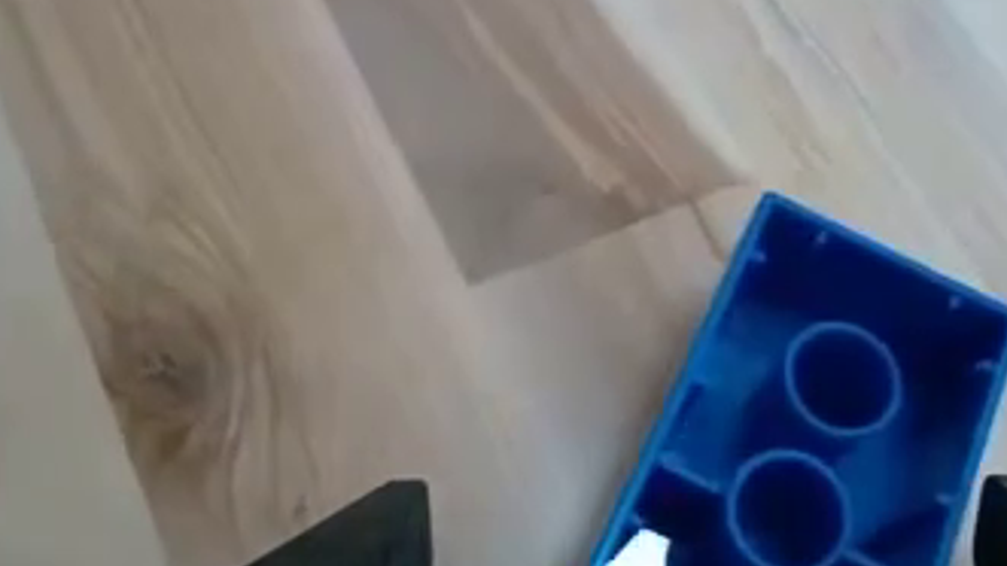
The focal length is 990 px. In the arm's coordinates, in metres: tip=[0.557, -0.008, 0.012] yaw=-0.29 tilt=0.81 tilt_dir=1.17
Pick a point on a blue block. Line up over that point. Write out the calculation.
Blue block: pixel (774, 537)
Where the gripper would land: (702, 523)
Offset right in the image ~ 0.009 m
Offset up in the image ~ -0.001 m
Image right, in the arm's axes = (cos(yaw), sin(yaw)) = (cos(-0.29), sin(-0.29)) = (0.958, -0.286)
Image up, in the arm's axes = (-sin(yaw), cos(yaw)) = (0.286, 0.958)
Move = offset right * image right + offset up * image up = 0.009 * (0.958, -0.286) + (-0.001) * (0.286, 0.958) = (0.008, -0.004) m
New position = tip + move = (0.557, -0.008) + (0.008, -0.004) = (0.565, -0.012) m
Distance to move = sqrt(0.008**2 + (-0.004)**2) = 0.009 m
Lined up before moving (within 0.02 m)? 0.009 < 0.02, so yes
